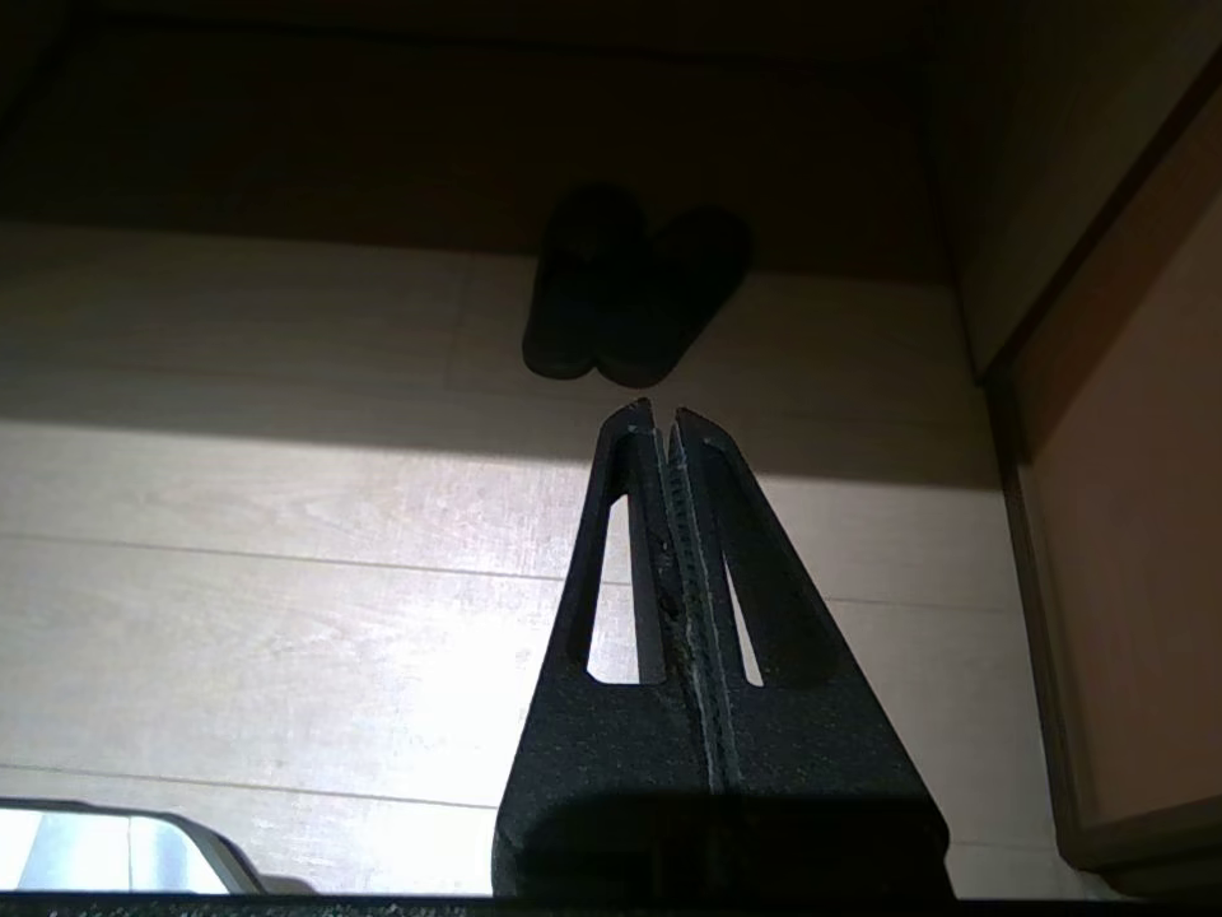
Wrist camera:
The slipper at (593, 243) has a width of 113 millimeters.
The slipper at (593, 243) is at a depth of 893 millimeters.
